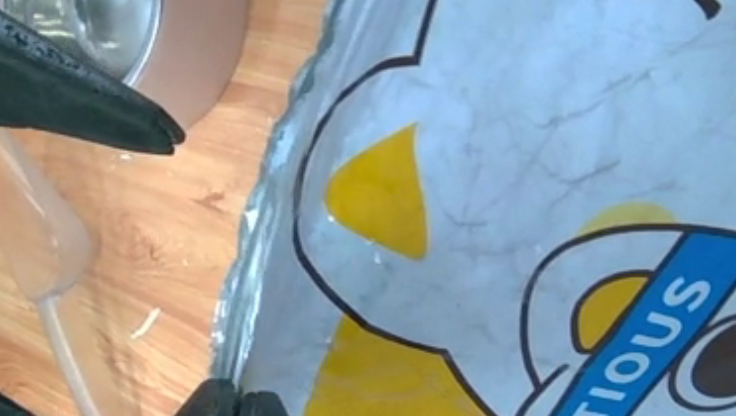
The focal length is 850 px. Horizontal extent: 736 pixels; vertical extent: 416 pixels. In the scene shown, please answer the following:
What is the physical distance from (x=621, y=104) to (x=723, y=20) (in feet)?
0.066

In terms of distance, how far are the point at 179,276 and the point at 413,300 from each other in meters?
0.389

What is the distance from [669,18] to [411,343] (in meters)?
0.067

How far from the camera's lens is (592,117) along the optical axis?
146 mm

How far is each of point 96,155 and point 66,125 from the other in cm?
38.0

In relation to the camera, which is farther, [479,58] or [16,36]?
[16,36]

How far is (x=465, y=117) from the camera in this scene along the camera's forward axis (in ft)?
0.457

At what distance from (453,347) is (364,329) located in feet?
0.059

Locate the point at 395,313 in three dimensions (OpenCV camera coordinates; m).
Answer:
(0.005, 0.019, 0.149)

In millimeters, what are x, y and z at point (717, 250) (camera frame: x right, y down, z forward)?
(63, 8, 163)

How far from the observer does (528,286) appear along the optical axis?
0.508 ft

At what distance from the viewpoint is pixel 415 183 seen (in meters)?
0.140

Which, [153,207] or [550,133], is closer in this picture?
[550,133]

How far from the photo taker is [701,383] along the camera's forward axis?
0.174m

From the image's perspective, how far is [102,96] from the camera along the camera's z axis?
0.171m

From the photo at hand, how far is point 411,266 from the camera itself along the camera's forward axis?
0.479ft

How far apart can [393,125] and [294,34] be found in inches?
13.22

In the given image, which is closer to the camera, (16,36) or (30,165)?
(16,36)

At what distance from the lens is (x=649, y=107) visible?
0.148m

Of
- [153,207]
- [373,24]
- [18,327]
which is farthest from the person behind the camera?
[18,327]

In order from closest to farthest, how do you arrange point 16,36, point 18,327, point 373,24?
1. point 373,24
2. point 16,36
3. point 18,327

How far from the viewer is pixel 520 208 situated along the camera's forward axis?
0.149 meters

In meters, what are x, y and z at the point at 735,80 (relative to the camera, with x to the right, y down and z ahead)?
(0.060, -0.021, 0.152)
